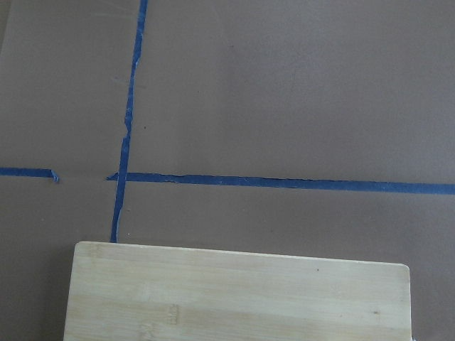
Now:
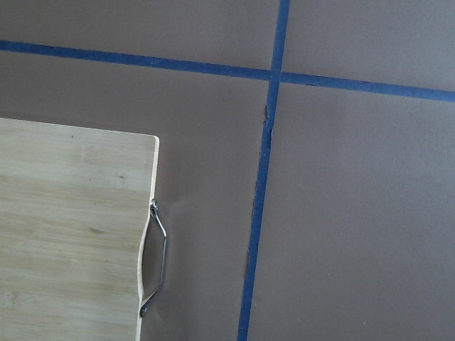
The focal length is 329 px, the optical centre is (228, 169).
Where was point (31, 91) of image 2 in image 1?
[264, 223]
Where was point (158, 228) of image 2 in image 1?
out of view
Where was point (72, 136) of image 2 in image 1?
[317, 269]
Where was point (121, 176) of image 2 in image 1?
[376, 311]
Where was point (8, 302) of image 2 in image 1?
out of view
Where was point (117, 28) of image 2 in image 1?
[344, 157]
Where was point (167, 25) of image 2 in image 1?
[395, 150]
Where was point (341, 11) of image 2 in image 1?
out of view
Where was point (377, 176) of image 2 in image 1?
out of view
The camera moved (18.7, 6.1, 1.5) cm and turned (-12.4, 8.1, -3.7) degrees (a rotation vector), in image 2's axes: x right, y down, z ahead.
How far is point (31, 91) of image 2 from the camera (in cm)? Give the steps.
In image 1: (264, 223)
Lens distortion: small
Corrected for the turn = (264, 223) rotated by (12.4, -8.1, 3.7) degrees = (216, 152)
Disparity in x = 216 − 31 = 185 px
Pixels from centre = 216 − 228 = -12 px
Depth = (focal length × move right − pixels from centre × move ahead) ÷ disparity = (329 × 18.7 − (-12) × 1.5) ÷ 185 = (6152.3 − (-18)) ÷ 185 = 6170.3 ÷ 185 = 33.4 cm
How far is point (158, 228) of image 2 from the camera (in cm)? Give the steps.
In image 1: out of view, so can't triangulate
Depth ≈ 33.6 cm
